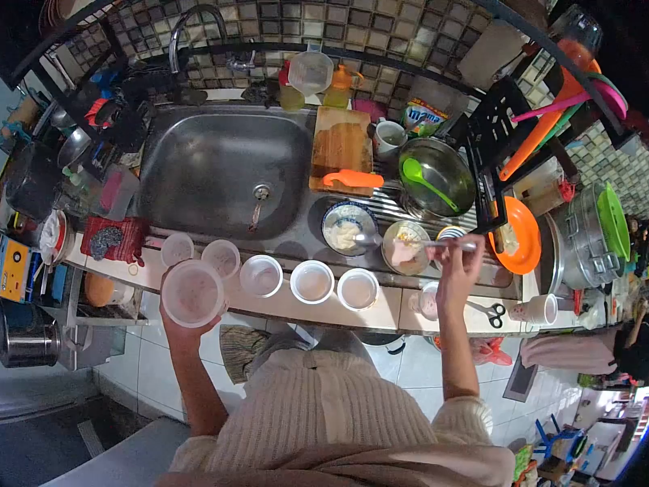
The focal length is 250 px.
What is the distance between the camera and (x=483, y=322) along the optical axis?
49.5 centimetres

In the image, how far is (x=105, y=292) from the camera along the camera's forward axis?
0.948m

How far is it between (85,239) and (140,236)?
0.621 ft

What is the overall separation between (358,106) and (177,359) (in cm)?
70.3

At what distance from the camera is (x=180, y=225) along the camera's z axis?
2.093ft

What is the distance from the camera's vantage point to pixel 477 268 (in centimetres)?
30.7

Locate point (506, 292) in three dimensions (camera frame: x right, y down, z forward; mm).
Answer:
(490, 124, 527)

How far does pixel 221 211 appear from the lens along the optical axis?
0.657m

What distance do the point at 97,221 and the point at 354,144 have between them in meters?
0.696

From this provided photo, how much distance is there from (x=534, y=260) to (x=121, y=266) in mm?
1104

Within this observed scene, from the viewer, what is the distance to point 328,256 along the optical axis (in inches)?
21.02

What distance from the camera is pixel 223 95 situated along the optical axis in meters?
0.596

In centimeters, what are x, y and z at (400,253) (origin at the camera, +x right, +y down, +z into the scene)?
(16.3, 2.1, 51.6)

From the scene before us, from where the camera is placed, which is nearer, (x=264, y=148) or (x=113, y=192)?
(x=113, y=192)

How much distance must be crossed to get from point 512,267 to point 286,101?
0.762 m

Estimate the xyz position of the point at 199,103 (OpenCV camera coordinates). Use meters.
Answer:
(-0.369, -0.430, 0.596)

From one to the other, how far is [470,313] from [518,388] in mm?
1722

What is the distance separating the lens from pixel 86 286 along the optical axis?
85.4cm

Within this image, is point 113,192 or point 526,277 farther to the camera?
point 526,277

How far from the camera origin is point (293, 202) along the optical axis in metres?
0.688
